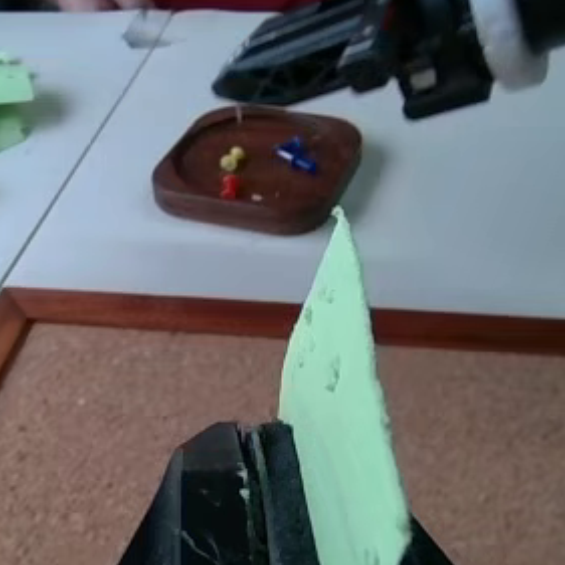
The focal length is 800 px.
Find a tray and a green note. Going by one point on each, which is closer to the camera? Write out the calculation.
Tray: at (187, 181), depth: about 38.0 cm
Green note: at (346, 385), depth: about 7.3 cm
Depths: 7.3 < 38.0
Closer: green note
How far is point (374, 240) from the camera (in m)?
0.34
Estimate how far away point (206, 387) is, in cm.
27.6
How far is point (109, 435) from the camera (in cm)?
26.5
